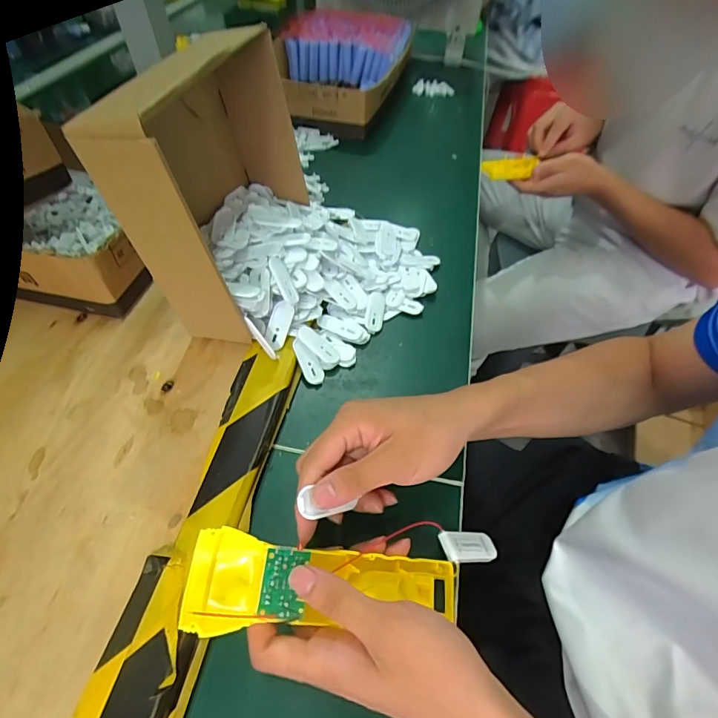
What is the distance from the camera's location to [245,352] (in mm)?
400

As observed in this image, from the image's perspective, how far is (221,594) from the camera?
24.5 cm

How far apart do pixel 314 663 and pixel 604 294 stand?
2.269 feet

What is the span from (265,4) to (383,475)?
1.488 metres

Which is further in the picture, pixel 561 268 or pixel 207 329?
pixel 561 268

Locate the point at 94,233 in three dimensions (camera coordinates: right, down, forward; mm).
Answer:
(-275, -131, 440)

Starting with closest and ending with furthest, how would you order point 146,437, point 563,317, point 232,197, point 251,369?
point 146,437, point 251,369, point 232,197, point 563,317

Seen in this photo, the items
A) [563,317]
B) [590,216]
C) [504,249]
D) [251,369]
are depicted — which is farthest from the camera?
[504,249]

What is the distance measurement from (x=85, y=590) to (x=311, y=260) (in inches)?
12.53

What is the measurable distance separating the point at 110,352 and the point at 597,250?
76.5 cm

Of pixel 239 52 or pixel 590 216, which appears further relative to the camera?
pixel 590 216

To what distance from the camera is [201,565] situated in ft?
0.776

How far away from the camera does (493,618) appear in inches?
14.87

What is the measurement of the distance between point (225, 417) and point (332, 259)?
0.199 metres

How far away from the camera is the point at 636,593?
298mm

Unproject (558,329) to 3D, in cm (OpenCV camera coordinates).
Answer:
(34.5, -5.1, 73.2)

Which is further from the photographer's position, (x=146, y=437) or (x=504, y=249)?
(x=504, y=249)

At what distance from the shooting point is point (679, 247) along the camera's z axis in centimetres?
65.1

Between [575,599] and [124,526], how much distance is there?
0.336 m

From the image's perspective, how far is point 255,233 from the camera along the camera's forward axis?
0.410 metres

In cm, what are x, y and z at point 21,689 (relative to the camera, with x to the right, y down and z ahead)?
(-19.6, 19.2, 24.5)

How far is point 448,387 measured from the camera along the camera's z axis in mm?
405

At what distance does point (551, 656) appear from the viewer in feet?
1.111
